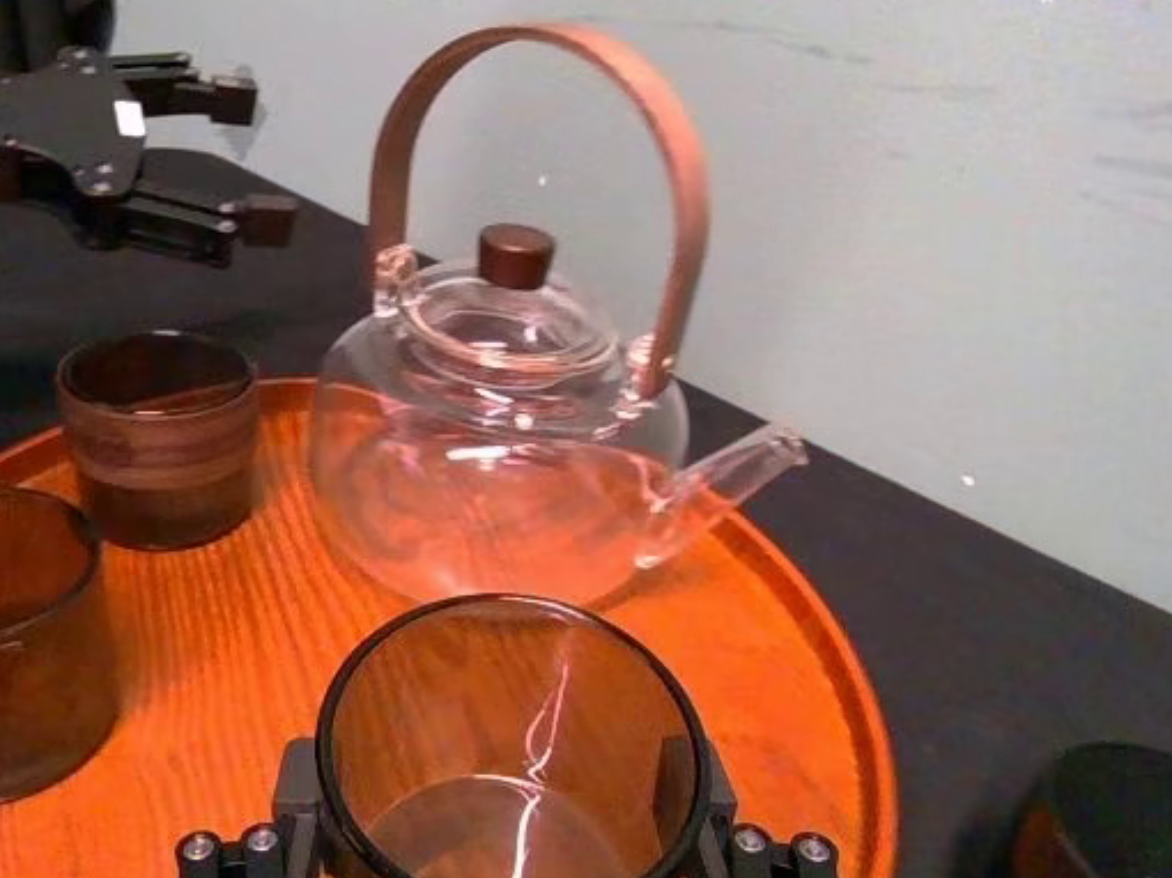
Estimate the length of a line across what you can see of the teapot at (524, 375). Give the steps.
Physical size ≈ 18.8 cm
Edges: (419, 68), (600, 596)
Size in pixels = √((600 - 419)² + (596 - 68)²) = 558 px
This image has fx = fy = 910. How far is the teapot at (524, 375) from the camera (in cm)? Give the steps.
Depth = focal length · physical size / size in pixels = 910 · 18.8 / 558 = 30.7 cm
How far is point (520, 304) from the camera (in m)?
0.316
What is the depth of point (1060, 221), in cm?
37.4
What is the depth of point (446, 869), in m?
0.186
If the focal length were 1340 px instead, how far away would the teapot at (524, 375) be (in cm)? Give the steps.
Depth = focal length · physical size / size in pixels = 1340 · 18.8 / 558 = 45.1 cm
